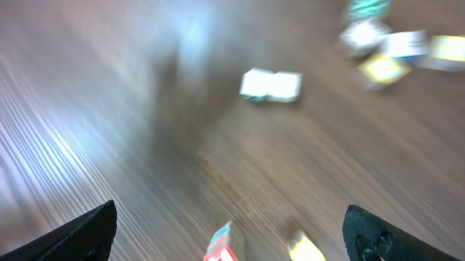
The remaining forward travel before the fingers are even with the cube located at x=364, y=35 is 241 mm.
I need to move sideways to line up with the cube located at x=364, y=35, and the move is 164 mm to the right.
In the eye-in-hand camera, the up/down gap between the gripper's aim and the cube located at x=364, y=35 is 57 mm up.
